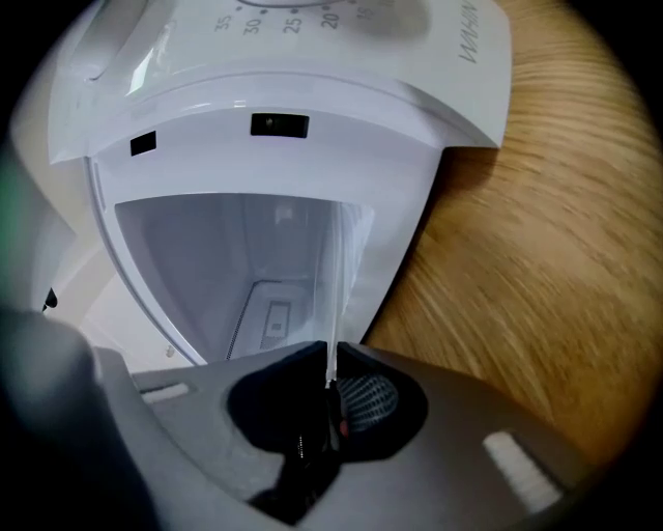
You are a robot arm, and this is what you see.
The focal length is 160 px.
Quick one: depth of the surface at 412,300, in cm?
From the viewpoint of this photo, the surface at 412,300 is 10.6 cm away.

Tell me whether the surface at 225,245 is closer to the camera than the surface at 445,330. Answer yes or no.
No

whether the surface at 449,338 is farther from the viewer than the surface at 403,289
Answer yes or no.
No

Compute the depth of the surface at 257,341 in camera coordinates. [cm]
The camera depth at the surface at 257,341 is 28.5 cm.

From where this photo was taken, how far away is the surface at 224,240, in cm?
Relative to the camera, the surface at 224,240 sits at a depth of 24.7 cm.

